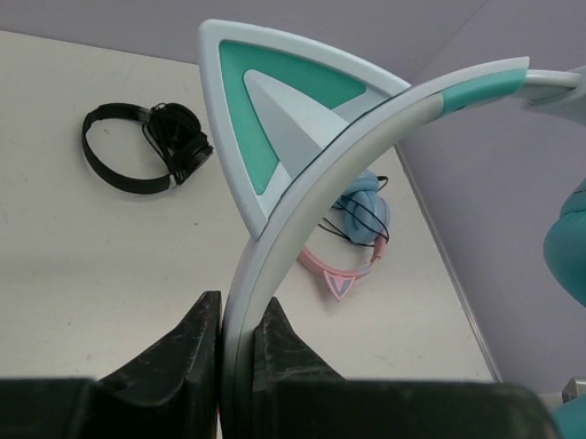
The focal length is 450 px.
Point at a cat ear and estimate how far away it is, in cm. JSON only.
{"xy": [268, 102], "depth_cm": 10.7}
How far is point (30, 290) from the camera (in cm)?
51.1
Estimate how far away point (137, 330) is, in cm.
54.5
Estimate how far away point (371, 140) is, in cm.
10.8
